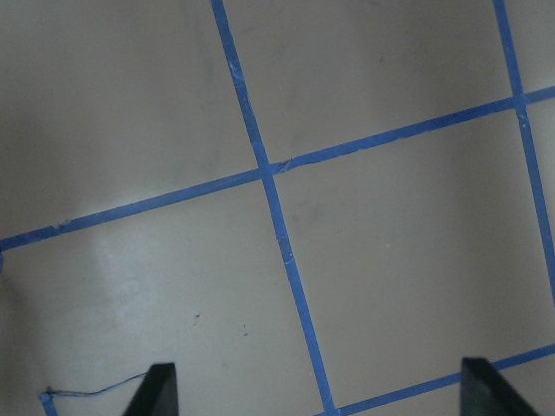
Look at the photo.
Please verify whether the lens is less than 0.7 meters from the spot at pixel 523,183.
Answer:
Yes.
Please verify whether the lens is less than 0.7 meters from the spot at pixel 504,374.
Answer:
Yes.
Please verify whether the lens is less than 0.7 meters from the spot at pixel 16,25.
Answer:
Yes.
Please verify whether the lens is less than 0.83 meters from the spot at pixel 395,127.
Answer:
Yes.
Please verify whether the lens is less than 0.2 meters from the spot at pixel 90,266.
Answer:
No.
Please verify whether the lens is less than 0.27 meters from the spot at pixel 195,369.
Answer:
No.
